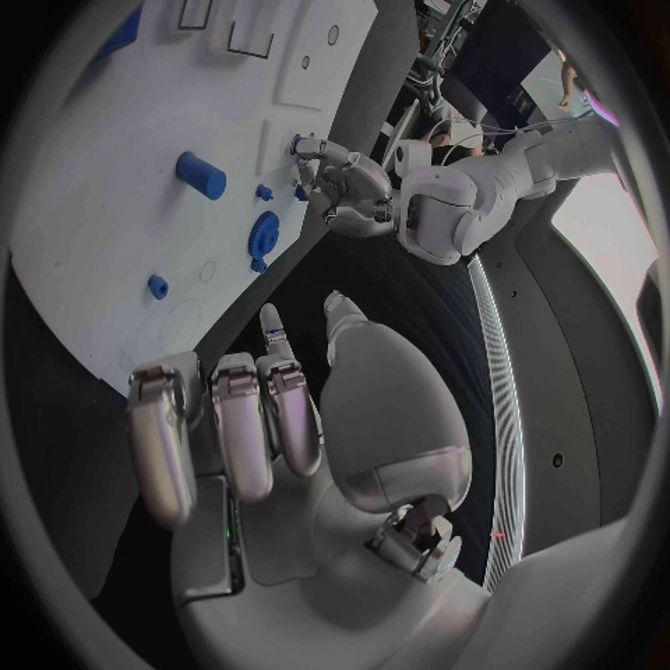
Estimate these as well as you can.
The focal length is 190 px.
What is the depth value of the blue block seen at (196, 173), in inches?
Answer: 3.3 inches
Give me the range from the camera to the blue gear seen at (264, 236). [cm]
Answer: 24.3 centimetres
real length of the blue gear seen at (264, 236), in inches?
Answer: 3.0 inches
